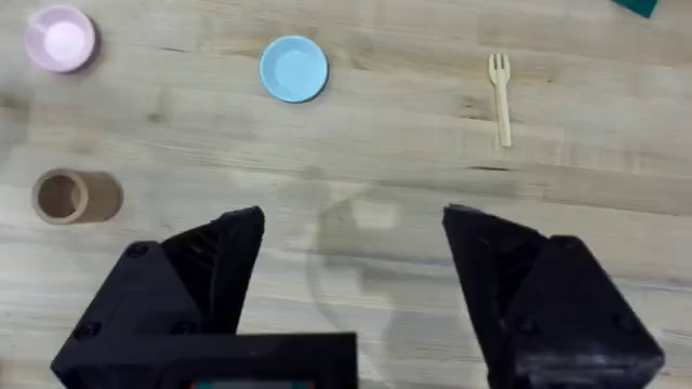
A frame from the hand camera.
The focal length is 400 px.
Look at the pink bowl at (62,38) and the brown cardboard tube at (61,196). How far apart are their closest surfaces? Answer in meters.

about 0.121 m

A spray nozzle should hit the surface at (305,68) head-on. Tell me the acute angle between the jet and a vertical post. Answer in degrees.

about 6 deg

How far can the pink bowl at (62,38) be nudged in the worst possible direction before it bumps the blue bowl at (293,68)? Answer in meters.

about 0.190 m

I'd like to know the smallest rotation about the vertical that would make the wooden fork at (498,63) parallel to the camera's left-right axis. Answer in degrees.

about 89 deg

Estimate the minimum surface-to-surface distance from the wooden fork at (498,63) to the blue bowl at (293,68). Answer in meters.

about 0.196 m

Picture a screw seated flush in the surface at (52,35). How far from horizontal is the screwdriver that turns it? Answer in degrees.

about 89 deg

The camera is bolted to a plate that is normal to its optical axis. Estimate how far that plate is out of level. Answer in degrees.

about 2 deg

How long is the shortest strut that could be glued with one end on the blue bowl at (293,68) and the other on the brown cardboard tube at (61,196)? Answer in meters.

about 0.201 m

